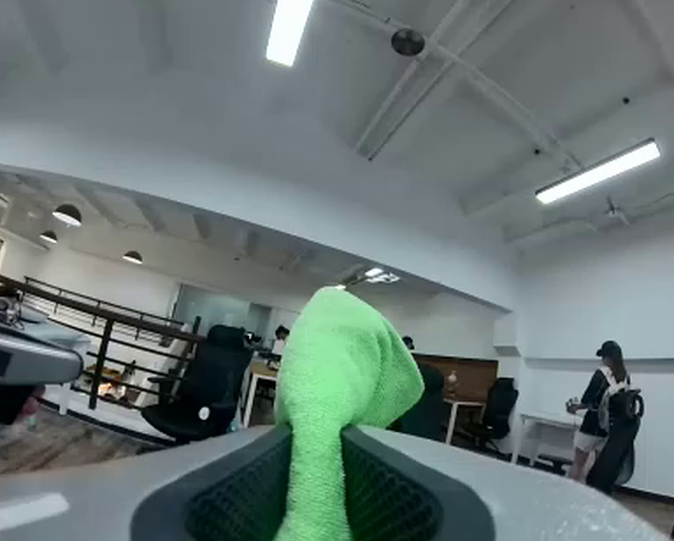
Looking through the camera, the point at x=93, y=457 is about 108.7cm away.
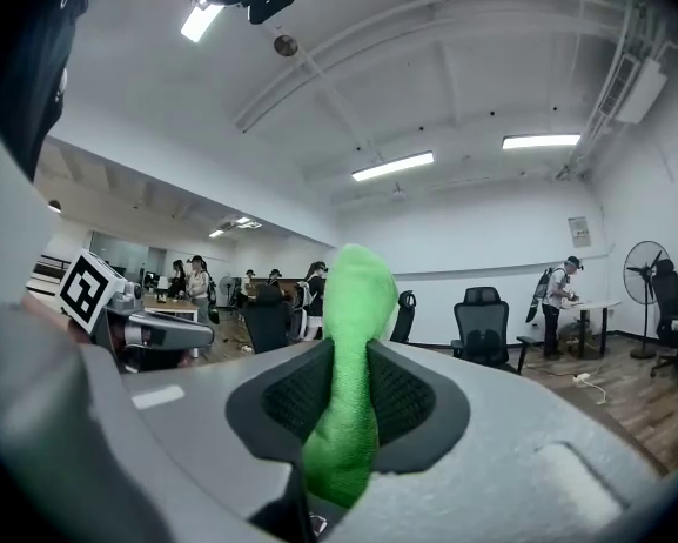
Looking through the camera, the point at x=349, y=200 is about 362.6cm away.
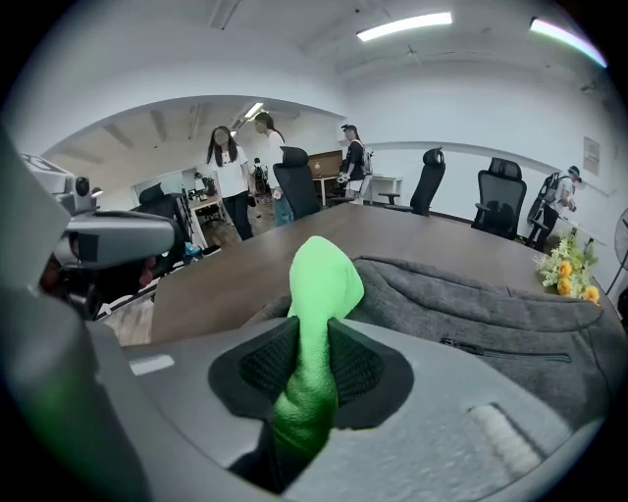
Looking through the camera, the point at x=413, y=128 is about 203.3cm away.
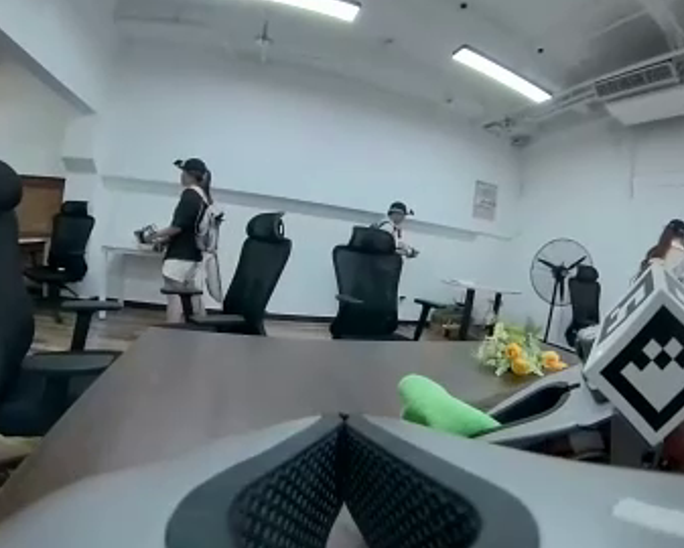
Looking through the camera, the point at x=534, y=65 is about 268.2cm away.
